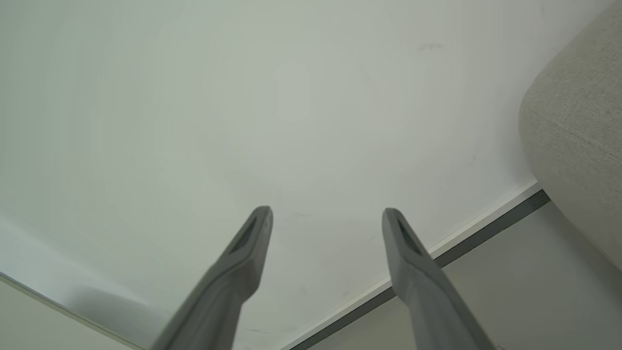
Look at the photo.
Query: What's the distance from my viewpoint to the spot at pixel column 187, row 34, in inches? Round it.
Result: 21 inches
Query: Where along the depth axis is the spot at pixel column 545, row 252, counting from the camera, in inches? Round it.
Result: 21 inches
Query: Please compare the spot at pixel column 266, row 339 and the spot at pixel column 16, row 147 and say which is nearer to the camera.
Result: the spot at pixel column 16, row 147
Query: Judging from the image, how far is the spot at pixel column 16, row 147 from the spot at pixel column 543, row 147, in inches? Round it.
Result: 41 inches
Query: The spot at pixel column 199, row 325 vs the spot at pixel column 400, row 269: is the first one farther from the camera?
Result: no
